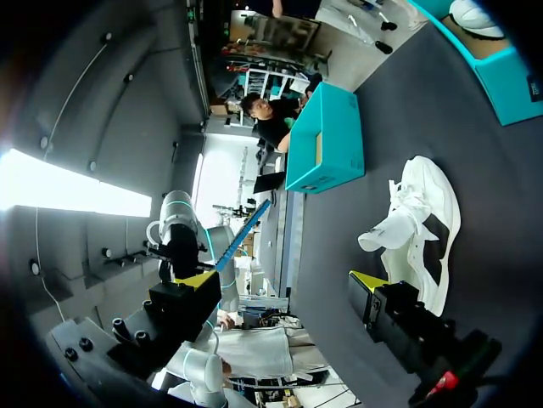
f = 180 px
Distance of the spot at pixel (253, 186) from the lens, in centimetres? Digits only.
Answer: 421.6
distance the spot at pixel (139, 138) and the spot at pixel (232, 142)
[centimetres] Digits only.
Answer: 256.4
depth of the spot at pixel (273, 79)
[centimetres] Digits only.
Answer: 288.2
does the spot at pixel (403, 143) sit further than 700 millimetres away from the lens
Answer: No
